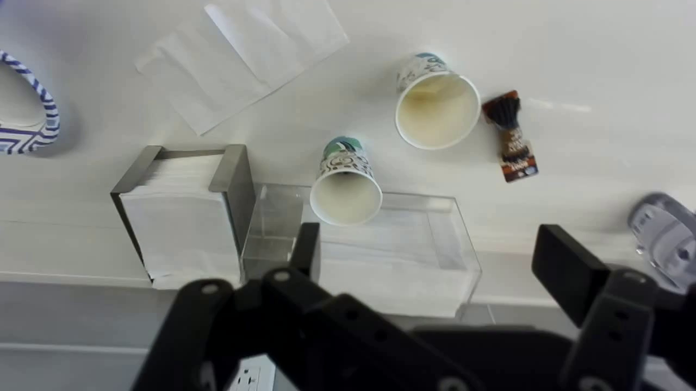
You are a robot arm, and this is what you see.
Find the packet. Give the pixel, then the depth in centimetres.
column 512, row 136, 53 centimeters
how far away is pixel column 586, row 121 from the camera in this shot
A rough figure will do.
56 centimeters
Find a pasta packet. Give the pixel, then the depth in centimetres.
I can't answer that: there isn't a pasta packet in the photo.
